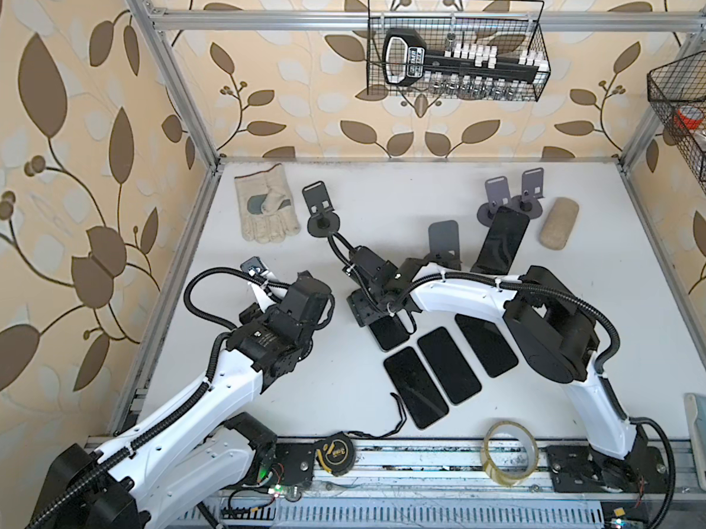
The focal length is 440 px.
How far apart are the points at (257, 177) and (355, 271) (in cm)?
57.0
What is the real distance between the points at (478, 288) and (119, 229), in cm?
72.2
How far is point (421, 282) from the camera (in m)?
0.652
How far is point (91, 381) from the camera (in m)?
0.797
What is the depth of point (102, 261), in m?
0.813
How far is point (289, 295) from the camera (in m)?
0.634
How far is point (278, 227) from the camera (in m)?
1.069
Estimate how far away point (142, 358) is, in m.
0.934
